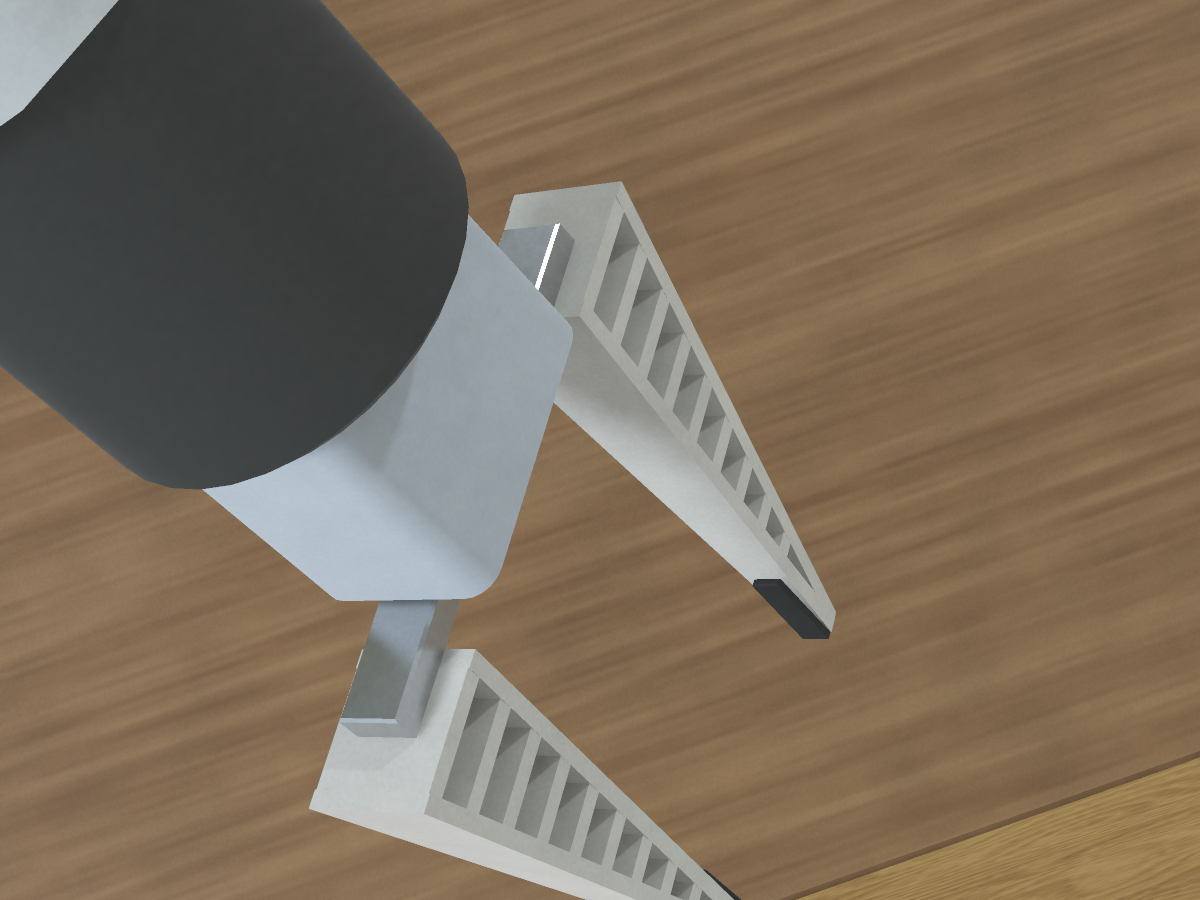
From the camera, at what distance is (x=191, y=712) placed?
0.772 metres

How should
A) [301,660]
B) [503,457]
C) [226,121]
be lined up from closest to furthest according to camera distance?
[226,121], [503,457], [301,660]

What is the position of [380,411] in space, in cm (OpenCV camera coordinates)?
(-3.1, -0.5, 35.9)

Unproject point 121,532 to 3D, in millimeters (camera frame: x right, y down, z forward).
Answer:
(-148, 26, 779)

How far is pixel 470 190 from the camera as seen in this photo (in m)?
0.792

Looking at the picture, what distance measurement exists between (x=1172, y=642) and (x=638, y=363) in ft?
1.278

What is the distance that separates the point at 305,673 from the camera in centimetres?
77.3

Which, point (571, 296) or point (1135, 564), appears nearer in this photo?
point (571, 296)

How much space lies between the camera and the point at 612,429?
0.444 metres

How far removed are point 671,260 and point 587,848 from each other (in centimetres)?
39.0

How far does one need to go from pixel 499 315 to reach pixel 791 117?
42.6 centimetres

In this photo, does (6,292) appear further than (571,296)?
No

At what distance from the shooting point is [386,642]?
38.7 centimetres

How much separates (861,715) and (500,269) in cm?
41.2

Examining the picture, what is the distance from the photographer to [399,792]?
377mm

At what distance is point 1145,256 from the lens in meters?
0.789

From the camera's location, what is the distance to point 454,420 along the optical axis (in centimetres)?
37.4

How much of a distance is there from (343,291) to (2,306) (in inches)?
1.74

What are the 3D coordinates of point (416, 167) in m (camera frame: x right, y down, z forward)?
(-0.025, -0.039, 0.344)

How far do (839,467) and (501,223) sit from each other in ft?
0.428

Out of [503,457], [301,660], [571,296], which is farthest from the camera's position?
[301,660]

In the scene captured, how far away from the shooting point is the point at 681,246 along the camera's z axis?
78.9 centimetres
